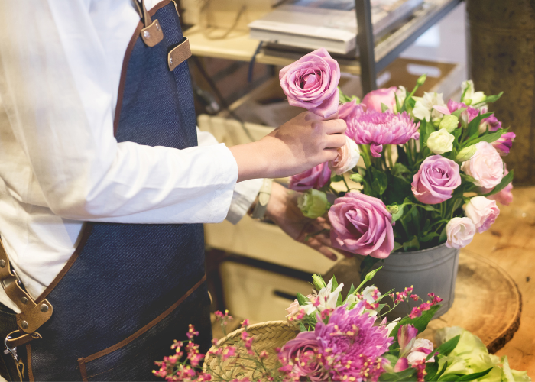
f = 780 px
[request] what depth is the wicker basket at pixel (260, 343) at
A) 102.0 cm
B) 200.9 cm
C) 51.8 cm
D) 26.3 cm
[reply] A
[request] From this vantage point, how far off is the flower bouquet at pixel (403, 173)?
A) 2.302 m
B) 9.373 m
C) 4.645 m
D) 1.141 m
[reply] D
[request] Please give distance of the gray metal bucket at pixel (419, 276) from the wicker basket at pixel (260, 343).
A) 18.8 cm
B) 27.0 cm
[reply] B
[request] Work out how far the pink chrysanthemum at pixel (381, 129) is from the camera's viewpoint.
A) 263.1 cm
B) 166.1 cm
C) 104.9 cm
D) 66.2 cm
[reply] C
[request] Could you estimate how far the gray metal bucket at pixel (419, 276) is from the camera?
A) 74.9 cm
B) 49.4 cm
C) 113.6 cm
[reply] C
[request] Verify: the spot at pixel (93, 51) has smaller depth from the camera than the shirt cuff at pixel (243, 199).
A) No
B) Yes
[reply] B
